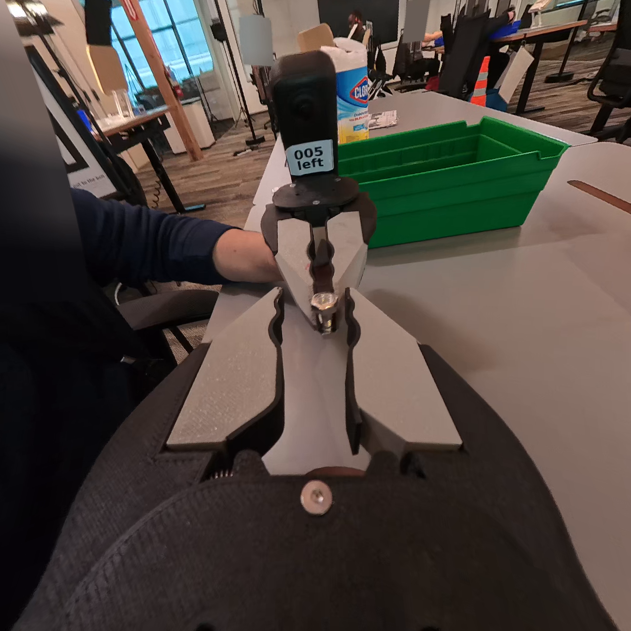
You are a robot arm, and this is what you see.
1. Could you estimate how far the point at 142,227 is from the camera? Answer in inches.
15.2 inches
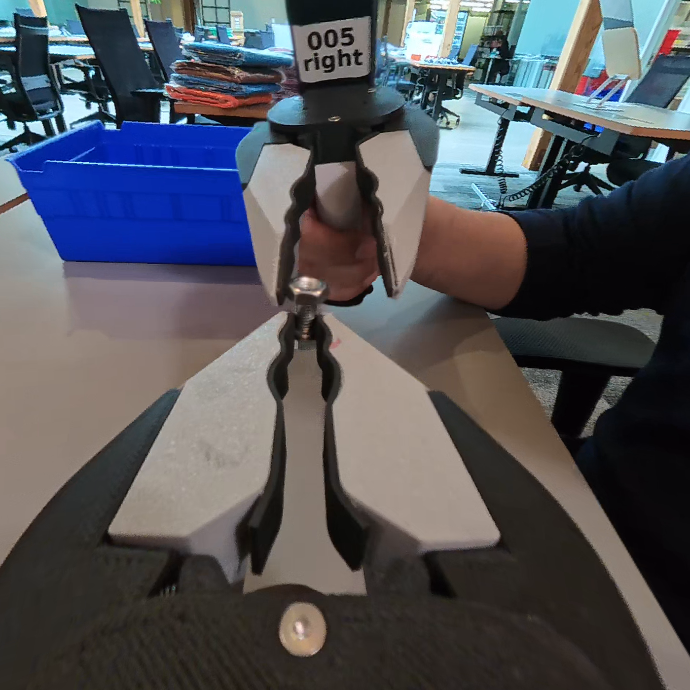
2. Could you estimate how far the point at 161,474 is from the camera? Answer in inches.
2.8 inches
